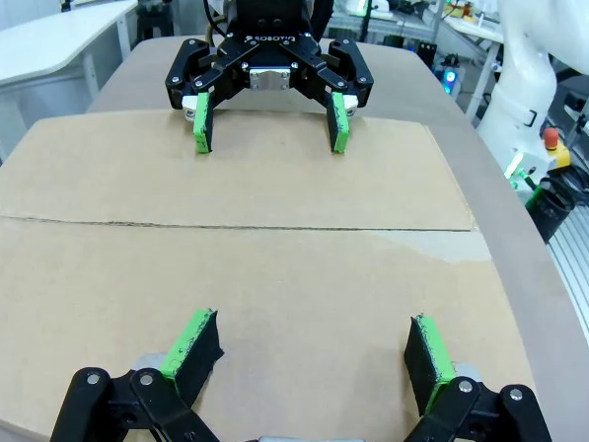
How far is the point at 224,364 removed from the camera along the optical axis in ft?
0.45

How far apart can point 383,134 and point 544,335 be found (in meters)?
0.24

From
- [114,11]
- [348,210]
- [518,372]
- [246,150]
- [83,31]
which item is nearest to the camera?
[518,372]

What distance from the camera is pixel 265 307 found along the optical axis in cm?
15.6

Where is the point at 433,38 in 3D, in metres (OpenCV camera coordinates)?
(0.612, -0.802, 1.357)

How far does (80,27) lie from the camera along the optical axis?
79.3 cm

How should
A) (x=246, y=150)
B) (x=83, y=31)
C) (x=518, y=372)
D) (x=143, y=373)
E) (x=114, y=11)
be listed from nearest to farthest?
(x=143, y=373) → (x=518, y=372) → (x=246, y=150) → (x=83, y=31) → (x=114, y=11)

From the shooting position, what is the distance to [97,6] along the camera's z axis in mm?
965

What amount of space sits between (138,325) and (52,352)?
1.76 inches

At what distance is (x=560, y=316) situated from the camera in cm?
28.3

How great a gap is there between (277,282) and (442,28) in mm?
1773

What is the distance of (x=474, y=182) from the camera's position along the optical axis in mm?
408

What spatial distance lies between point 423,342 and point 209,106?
0.668 feet

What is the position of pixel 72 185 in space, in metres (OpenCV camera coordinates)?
(-0.147, -0.024, 0.205)

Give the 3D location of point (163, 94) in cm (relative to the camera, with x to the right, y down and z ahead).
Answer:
(-19.7, -19.3, 49.6)

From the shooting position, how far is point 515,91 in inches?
19.86

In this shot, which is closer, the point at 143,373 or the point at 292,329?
the point at 143,373

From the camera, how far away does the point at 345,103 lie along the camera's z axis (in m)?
0.24

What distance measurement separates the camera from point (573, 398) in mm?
224

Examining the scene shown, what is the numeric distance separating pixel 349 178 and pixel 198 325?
0.473 feet

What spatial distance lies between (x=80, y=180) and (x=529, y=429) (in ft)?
0.86

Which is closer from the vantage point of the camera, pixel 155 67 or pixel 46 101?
pixel 155 67

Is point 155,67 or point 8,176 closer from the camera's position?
point 8,176
